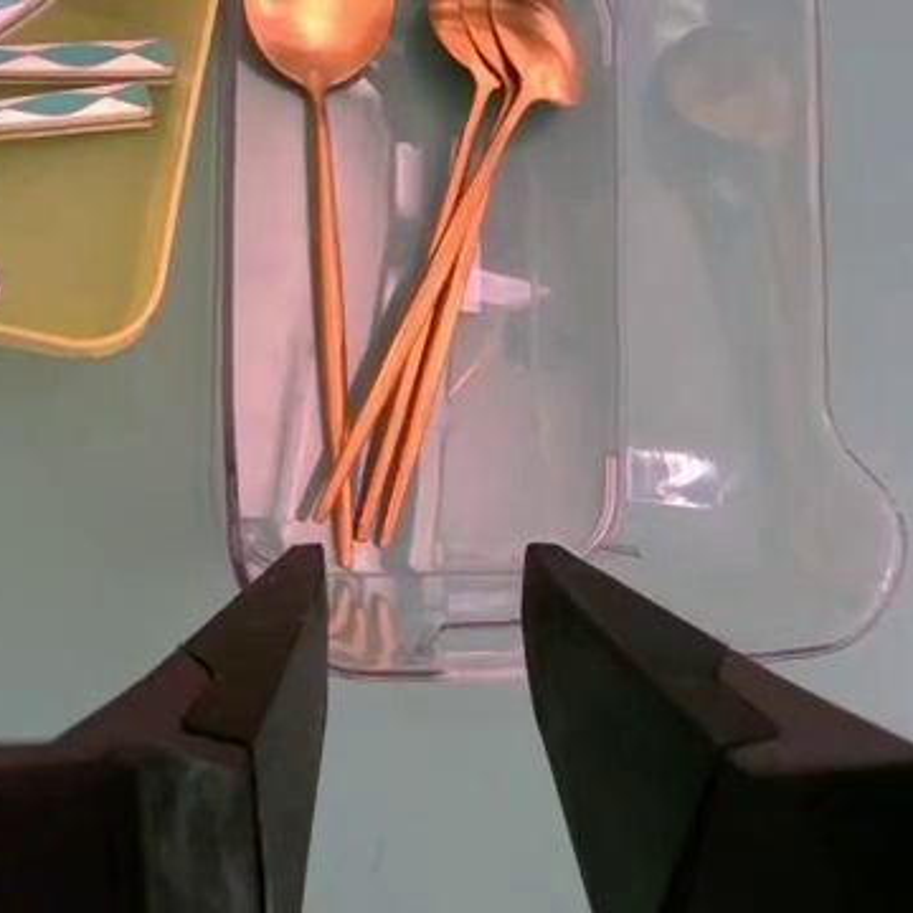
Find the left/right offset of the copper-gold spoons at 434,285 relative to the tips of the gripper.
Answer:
0.021 meters right
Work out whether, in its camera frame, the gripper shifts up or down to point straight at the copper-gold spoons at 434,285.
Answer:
up
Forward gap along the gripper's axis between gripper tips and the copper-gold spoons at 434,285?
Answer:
approx. 0.182 meters
